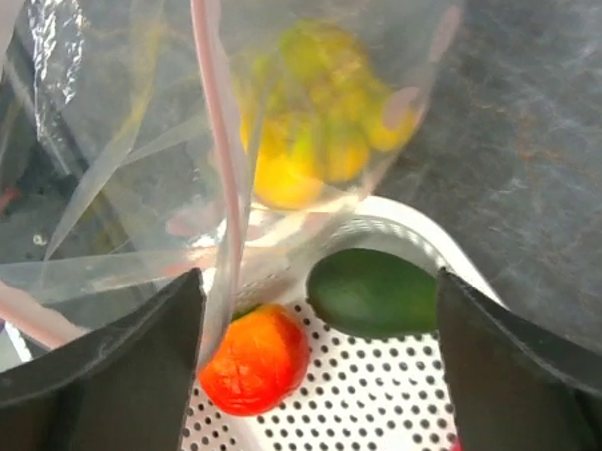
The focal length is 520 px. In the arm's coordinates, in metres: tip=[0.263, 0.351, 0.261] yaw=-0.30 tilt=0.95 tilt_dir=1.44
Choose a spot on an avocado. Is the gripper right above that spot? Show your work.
Avocado: pixel (369, 292)
Going straight down, the gripper lands at: (389, 265)
Error right in the image ≈ -0.014 m
Error up in the image ≈ -0.017 m
Image right, in the arm's axes = (cos(yaw), sin(yaw)) = (cos(-0.30), sin(-0.30)) = (0.955, -0.296)
Image up, in the arm's axes = (-sin(yaw), cos(yaw)) = (0.296, 0.955)
Move = error right · image right + error up · image up = -0.014 · (0.955, -0.296) + (-0.017) · (0.296, 0.955) = (-0.018, -0.012) m
New position = tip + move = (0.263, 0.351) + (-0.018, -0.012) = (0.245, 0.339) m
Length of the move = √((-0.018)² + (-0.012)²) = 0.022 m
Lined up (within 0.02 m)? 0.022 ≥ 0.02, so no
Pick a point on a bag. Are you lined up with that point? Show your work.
Bag: pixel (107, 172)
Going straight down, the gripper lands at: (389, 265)
Error right in the image ≈ -0.241 m
Error up in the image ≈ 0.074 m
Image right, in the arm's axes = (cos(yaw), sin(yaw)) = (cos(-0.30), sin(-0.30)) = (0.955, -0.296)
Image up, in the arm's axes = (-sin(yaw), cos(yaw)) = (0.296, 0.955)
Move = error right · image right + error up · image up = -0.241 · (0.955, -0.296) + 0.074 · (0.296, 0.955) = (-0.208, 0.142) m
New position = tip + move = (0.263, 0.351) + (-0.208, 0.142) = (0.055, 0.493) m
Length of the move = √((-0.208)² + 0.142²) = 0.252 m
Lined up (within 0.02 m)? 0.252 ≥ 0.02, so no
